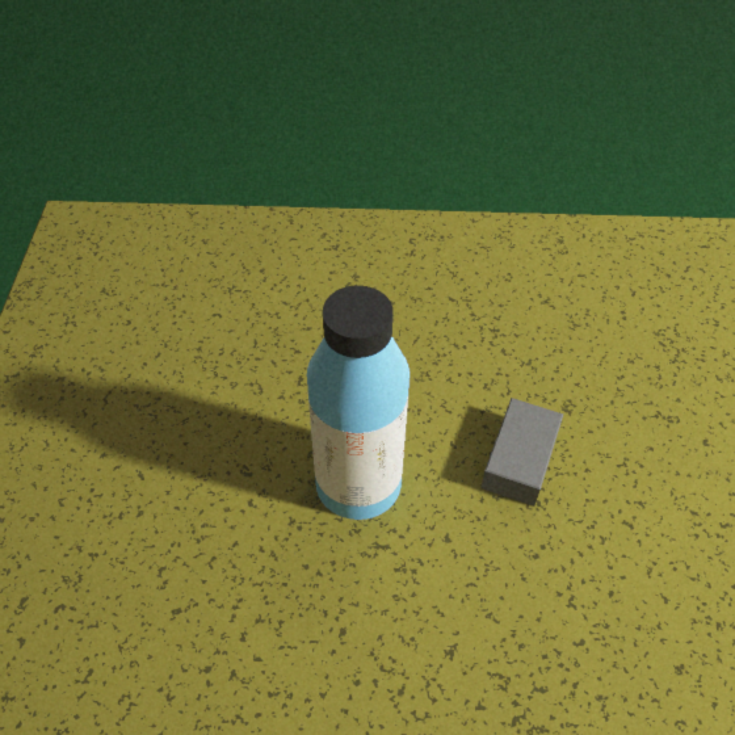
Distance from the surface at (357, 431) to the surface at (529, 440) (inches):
4.8
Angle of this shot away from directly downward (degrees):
38
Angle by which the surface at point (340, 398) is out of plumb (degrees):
21
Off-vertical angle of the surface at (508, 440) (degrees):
90
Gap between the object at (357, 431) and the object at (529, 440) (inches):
1.7
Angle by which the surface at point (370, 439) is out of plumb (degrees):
0
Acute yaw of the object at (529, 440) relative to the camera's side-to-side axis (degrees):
68
